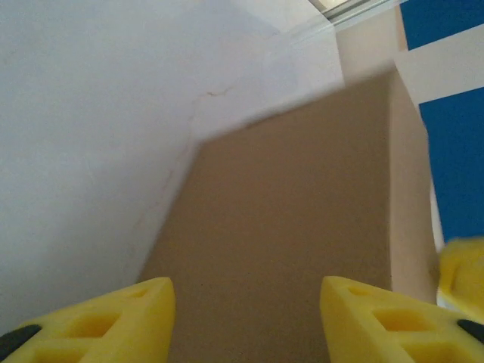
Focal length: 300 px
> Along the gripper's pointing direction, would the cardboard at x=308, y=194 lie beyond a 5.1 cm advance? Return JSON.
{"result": true}
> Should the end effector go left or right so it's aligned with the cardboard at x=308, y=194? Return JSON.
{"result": "right"}
